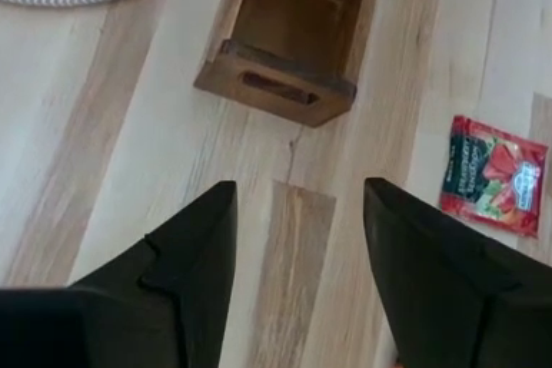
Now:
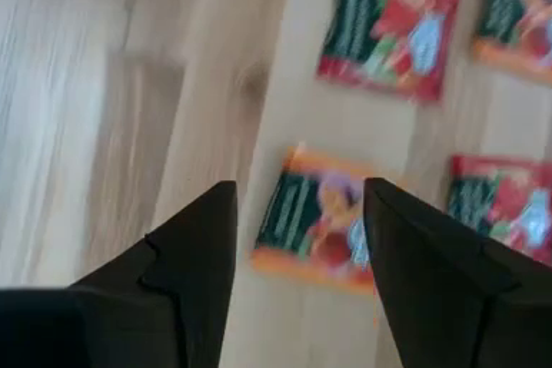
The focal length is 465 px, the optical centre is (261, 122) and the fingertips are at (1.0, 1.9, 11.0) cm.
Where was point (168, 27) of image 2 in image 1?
[322, 165]
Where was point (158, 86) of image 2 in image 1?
[313, 216]
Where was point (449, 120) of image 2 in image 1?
[544, 251]
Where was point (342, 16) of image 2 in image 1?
[458, 161]
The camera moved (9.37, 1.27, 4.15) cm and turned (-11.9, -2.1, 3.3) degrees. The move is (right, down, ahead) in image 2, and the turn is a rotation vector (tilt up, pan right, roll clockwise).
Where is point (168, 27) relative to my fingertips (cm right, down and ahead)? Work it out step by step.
Same point in image 1: (322, 165)
Lens distortion: small
With the camera's turn undone = (322, 165) rotated by (11.9, 2.1, -3.3) degrees = (339, 64)
Parallax in x = 339 - 168 = 171 px
Pixels from centre = 339 - 261 = 78 px
Depth = (focal length × move right - pixels from centre × move ahead) / parallax = (465 × 9.37 - 78 × 4.15) / 171 = (4357.05 - 323.7) / 171 = 4033.35 / 171 = 23.6 cm
Right of the camera = (x - centre x) × depth / focal length = (168 - 261) × 23.6 / 465 = -4.7 cm
Down from the camera = (y - centre y) × depth / focal length = (27 - 122) × 23.6 / 465 = -4.8 cm
From the fingertips = (right, down, depth) - fingertips = (-4.7, -4.8, 23.6) - (1.0, 1.9, 11.0) = (-5.7, -6.7, 12.6) cm
Would the fingertips close on that exact spot? no
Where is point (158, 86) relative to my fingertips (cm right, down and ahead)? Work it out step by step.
Same point in image 1: (313, 216)
Lens distortion: small
With the camera's turn undone = (313, 216) rotated by (11.9, 2.1, -3.3) degrees = (332, 115)
Parallax in x = 332 - 158 = 174 px
Pixels from centre = 332 - 261 = 71 px
Depth = (focal length × move right - pixels from centre × move ahead) / parallax = (465 × 9.37 - 71 × 4.15) / 174 = (4357.05 - 294.65) / 174 = 4062.4 / 174 = 23.3 cm
Right of the camera = (x - centre x) × depth / focal length = (158 - 261) × 23.3 / 465 = -5.2 cm
Down from the camera = (y - centre y) × depth / focal length = (86 - 122) × 23.3 / 465 = -1.8 cm
From the fingertips = (right, down, depth) - fingertips = (-5.2, -1.8, 23.3) - (1.0, 1.9, 11.0) = (-6.2, -3.7, 12.3) cm
Would the fingertips close on that exact spot? no
